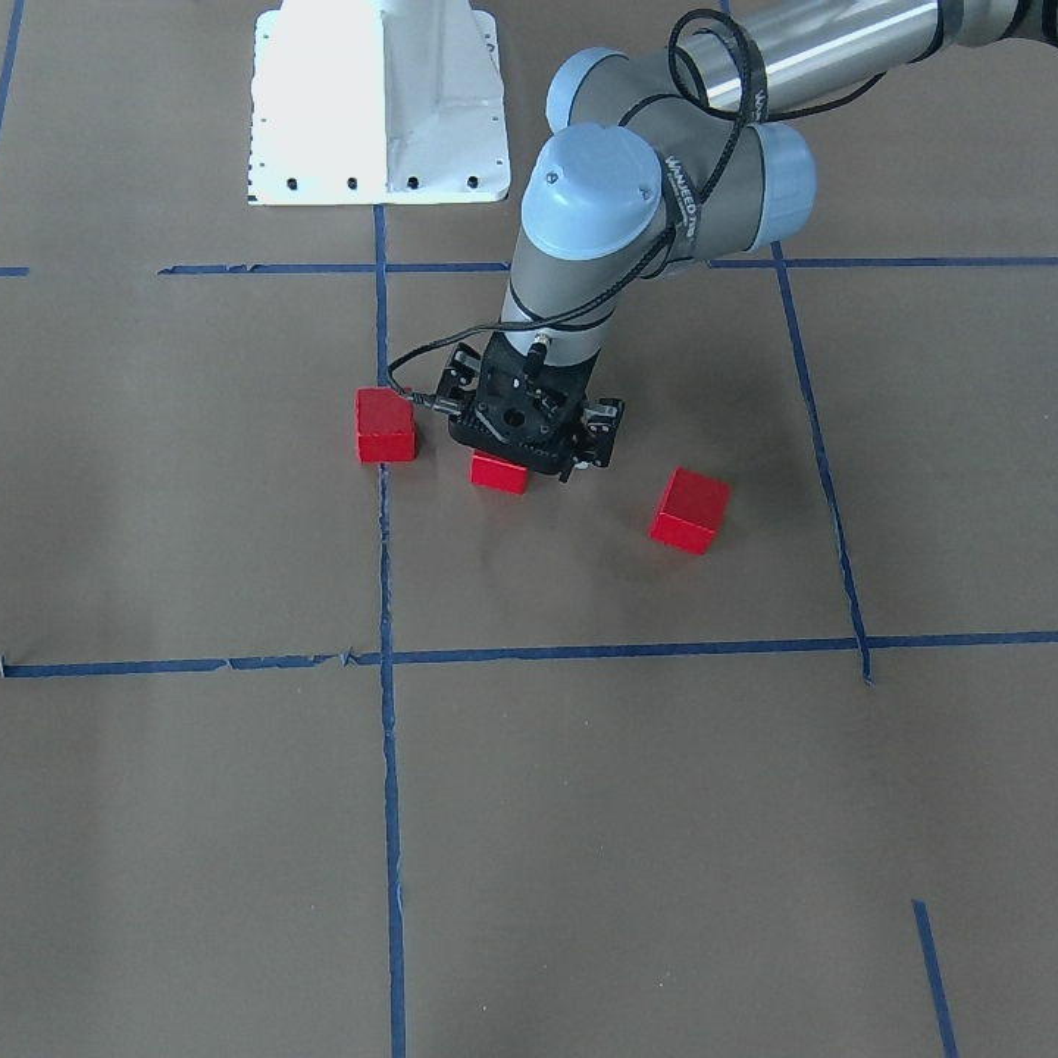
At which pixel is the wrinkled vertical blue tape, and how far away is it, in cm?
(789, 316), 99.7 cm
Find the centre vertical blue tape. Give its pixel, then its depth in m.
(394, 848), 0.776 m
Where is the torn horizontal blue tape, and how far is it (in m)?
(115, 667), 0.820 m
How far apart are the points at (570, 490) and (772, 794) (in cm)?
30.5
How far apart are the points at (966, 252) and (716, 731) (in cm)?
58.5
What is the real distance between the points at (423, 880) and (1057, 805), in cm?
50.8
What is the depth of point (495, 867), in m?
0.773
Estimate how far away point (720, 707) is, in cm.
83.0
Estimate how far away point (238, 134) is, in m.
1.060
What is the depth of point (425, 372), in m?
0.949
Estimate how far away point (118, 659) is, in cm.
82.1
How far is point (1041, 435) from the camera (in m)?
0.954
